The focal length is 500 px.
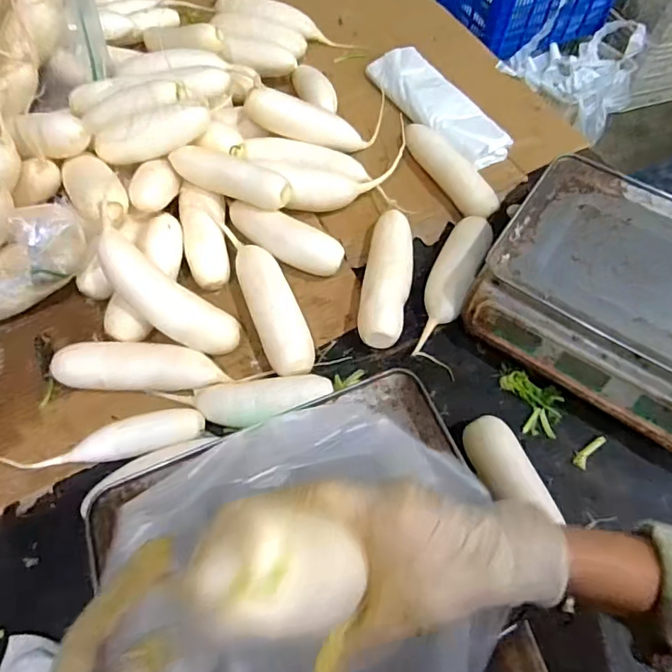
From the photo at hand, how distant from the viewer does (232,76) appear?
733 mm

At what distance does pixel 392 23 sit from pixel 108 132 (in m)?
0.596

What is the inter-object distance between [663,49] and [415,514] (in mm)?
2036

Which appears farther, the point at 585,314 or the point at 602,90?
the point at 602,90

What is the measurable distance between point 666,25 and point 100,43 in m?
1.755

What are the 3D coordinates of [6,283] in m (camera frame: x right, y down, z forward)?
(-0.374, -0.063, 0.584)

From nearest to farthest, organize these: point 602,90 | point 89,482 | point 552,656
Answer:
1. point 552,656
2. point 89,482
3. point 602,90

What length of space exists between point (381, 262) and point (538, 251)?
193 millimetres

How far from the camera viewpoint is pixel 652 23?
5.198 feet

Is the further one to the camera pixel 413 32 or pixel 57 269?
pixel 413 32

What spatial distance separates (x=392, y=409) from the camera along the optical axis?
20.38 inches

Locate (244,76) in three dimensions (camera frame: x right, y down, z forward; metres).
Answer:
(-0.140, -0.403, 0.745)

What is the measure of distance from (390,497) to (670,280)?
1.543ft

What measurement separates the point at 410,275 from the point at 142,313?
13.09 inches

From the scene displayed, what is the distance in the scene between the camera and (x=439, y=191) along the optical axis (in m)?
0.737

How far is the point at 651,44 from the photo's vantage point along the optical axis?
160.0 cm

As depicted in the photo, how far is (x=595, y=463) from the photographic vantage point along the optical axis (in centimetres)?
58.0

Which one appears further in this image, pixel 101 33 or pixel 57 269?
pixel 101 33

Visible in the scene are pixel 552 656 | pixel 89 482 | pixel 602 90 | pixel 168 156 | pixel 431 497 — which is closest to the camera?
pixel 431 497

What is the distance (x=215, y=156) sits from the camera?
0.631m

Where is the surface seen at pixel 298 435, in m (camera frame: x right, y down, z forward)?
(-0.026, 0.069, 0.371)

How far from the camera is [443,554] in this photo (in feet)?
0.945

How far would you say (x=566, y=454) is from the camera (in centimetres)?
58.7
